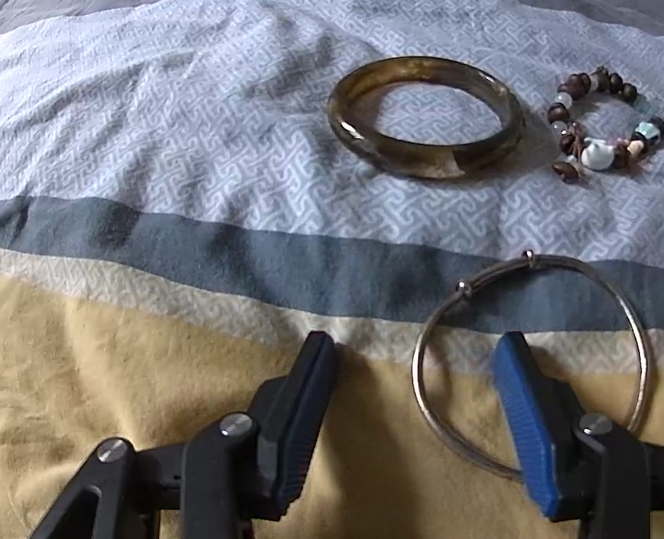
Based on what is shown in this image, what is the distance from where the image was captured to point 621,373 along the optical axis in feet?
0.339

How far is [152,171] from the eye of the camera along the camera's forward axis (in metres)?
0.154

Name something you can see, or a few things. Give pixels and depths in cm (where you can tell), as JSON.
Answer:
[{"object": "striped bedspread", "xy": [141, 107], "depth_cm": 17.5}, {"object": "brown stone bangle", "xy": [427, 126]}, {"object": "thin silver wire bangle", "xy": [530, 361]}]

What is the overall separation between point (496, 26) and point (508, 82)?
52 mm

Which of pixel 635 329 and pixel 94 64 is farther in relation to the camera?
pixel 94 64

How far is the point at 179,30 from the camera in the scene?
210 mm

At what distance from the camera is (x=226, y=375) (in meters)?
0.114

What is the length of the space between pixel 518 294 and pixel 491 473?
2.09 inches

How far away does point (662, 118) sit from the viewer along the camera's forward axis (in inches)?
6.15

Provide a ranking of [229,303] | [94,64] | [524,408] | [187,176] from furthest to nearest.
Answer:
[94,64], [187,176], [229,303], [524,408]

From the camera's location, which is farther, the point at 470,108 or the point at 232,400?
the point at 470,108

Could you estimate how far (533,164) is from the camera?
14.3cm

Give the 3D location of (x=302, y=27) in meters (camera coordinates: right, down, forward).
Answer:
(-0.019, -0.120, 0.194)

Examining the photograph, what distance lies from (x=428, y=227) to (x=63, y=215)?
0.139m

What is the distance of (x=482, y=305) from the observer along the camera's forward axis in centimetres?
11.9

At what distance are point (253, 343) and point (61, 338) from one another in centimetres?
6.9

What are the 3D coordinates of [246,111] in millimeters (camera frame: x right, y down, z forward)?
(-36, -62, 164)

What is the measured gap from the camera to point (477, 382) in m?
0.109
